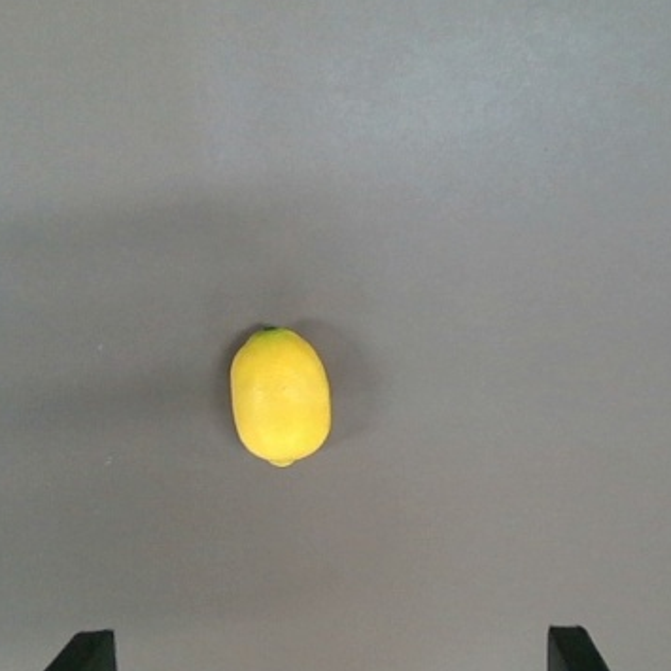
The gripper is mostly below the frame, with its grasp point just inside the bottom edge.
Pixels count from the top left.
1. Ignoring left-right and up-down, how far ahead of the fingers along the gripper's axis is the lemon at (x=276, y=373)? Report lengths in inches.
About 11.4 in along the axis.
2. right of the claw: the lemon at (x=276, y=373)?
no
